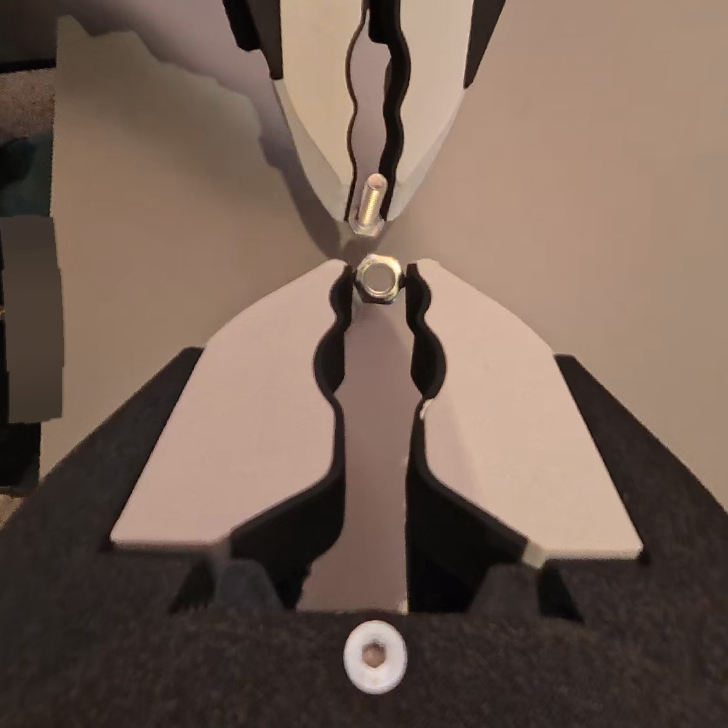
When you look at this picture and think about how far things are from the camera, which would you say is nearer, the spot at pixel (524, 74) or the spot at pixel (86, 463)? Reply in plain English. -> Of the two, the spot at pixel (524, 74) and the spot at pixel (86, 463), the one nearest the camera is the spot at pixel (86, 463).
When you look at this picture and think about how far things are from the camera, which would you say is nearer, the spot at pixel (260, 496) or the spot at pixel (126, 221)? Reply in plain English. -> Of the two, the spot at pixel (260, 496) and the spot at pixel (126, 221), the one nearest the camera is the spot at pixel (260, 496).
When you look at this picture and think about how far things are from the camera, which would you say is nearer, the spot at pixel (558, 275) or the spot at pixel (562, 551)? Reply in plain English. -> Of the two, the spot at pixel (558, 275) and the spot at pixel (562, 551), the one nearest the camera is the spot at pixel (562, 551).
What distance is the spot at pixel (93, 30) from the camera at (centimeters)? Round it. Reply in plain English. -> The spot at pixel (93, 30) is at a depth of 33 cm.
